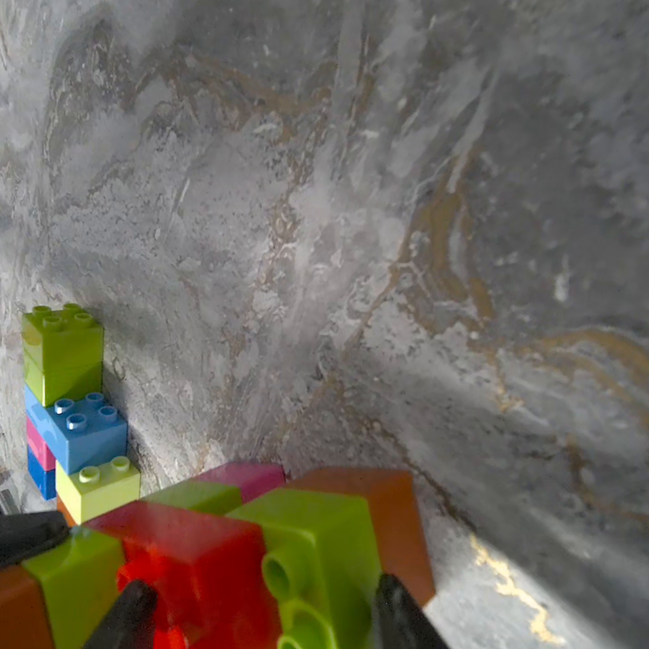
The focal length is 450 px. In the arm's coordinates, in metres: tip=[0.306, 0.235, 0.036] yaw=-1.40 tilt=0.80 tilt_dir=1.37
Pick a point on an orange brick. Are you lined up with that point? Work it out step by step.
Orange brick: pixel (386, 487)
Spot straight below the gripper: (270, 604)
Gap right in the image ~ 0.013 m
Gap up in the image ~ 0.022 m
Image right, in the arm's axes = (cos(yaw), sin(yaw)) = (cos(-1.40), sin(-1.40)) = (0.170, -0.985)
Image up, in the arm's axes = (-sin(yaw), cos(yaw)) = (0.985, 0.170)
Move = gap right * image right + gap up * image up = 0.013 * (0.170, -0.985) + 0.022 * (0.985, 0.170) = (0.024, -0.009) m
Goal = tip + move = (0.306, 0.235) + (0.024, -0.009) = (0.330, 0.226) m
Distance to move = sqrt(0.024**2 + (-0.009)**2) = 0.026 m
Lined up (within 0.02 m)? 0.026 >= 0.02, so no
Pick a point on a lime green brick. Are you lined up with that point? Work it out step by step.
Lime green brick: pixel (318, 531)
Spot straight below the gripper: (270, 604)
Gap right in the image ~ 0.013 m
Gap up in the image ~ 0.023 m
Image right, in the arm's axes = (cos(yaw), sin(yaw)) = (cos(-1.40), sin(-1.40)) = (0.170, -0.985)
Image up, in the arm's axes = (-sin(yaw), cos(yaw)) = (0.985, 0.170)
Move = gap right * image right + gap up * image up = 0.013 * (0.170, -0.985) + 0.023 * (0.985, 0.170) = (0.025, -0.009) m
Goal = tip + move = (0.306, 0.235) + (0.025, -0.009) = (0.331, 0.226) m
Distance to move = sqrt(0.025**2 + (-0.009)**2) = 0.027 m
Lined up (within 0.02 m)? 0.027 >= 0.02, so no
